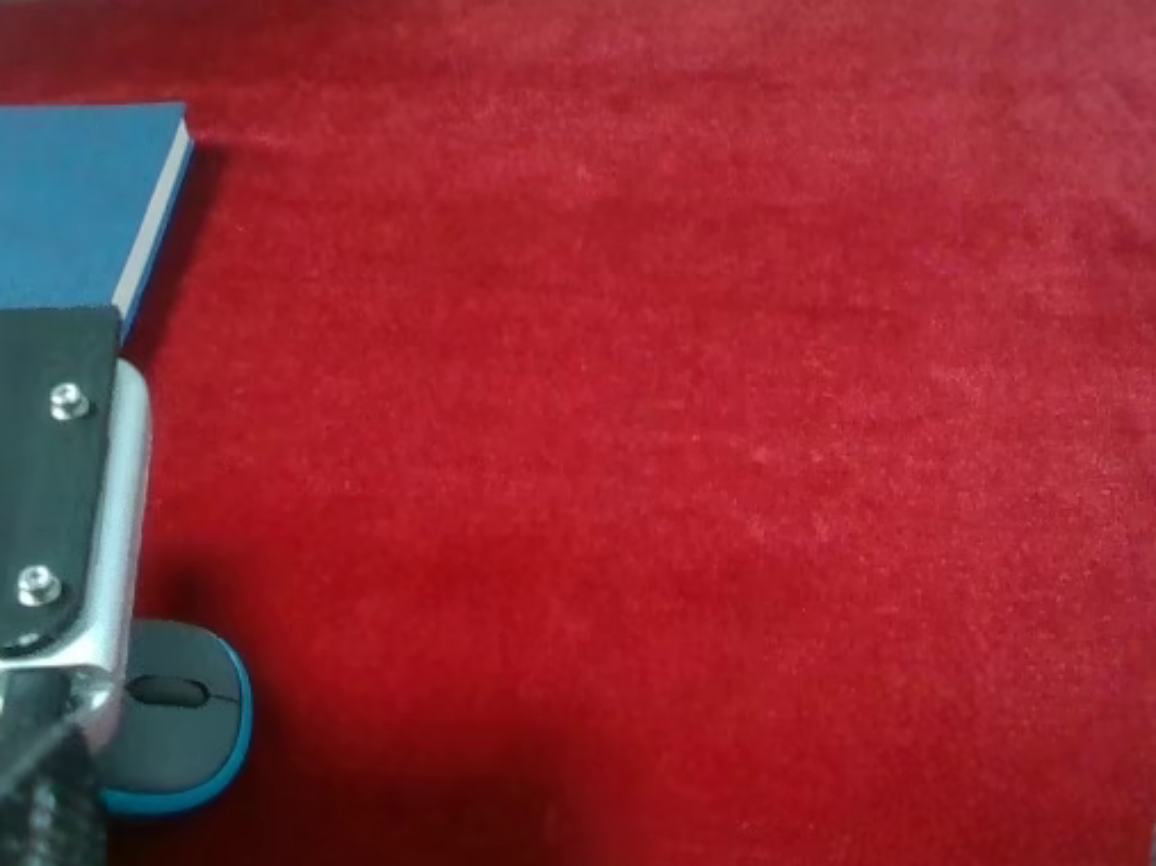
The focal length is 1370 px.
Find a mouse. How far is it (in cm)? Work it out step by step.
Pixel: (183, 741)
Edges: (159, 814), (205, 631)
Size in the image = sqrt((205 - 159)^2 + (814 - 631)^2) = 189 px
Real size: about 5.0 cm
Distance = focal length * real size / size in the image = 1370 * 5.0 / 189 = 36.2 cm
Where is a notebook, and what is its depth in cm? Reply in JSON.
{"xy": [1, 192], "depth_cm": 51.6}
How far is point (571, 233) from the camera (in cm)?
52.1
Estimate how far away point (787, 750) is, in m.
0.38
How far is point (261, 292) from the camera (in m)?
0.51
